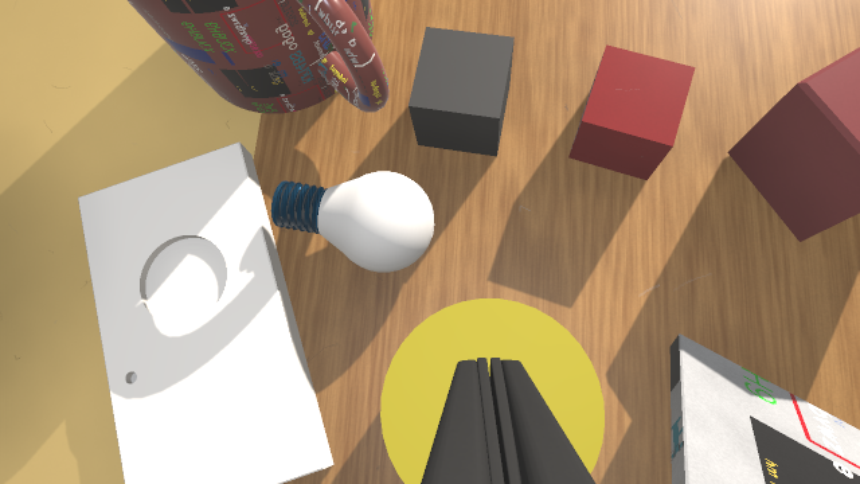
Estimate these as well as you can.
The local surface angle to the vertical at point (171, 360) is 90°.
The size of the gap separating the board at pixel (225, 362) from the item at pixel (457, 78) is 6.3 centimetres.
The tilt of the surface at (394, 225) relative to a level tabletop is 29°.
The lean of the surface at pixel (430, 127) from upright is 0°.
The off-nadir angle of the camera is 16°.
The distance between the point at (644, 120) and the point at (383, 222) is 9.0 centimetres.
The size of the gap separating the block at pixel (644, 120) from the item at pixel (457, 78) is 2.6 centimetres.
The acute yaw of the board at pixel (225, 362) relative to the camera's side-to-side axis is 71°.
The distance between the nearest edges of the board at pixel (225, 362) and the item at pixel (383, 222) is 0.7 centimetres.
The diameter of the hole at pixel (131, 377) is 0.4 centimetres.
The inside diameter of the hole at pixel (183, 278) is 3.2 centimetres.
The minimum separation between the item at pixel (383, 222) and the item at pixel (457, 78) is 2.0 centimetres.
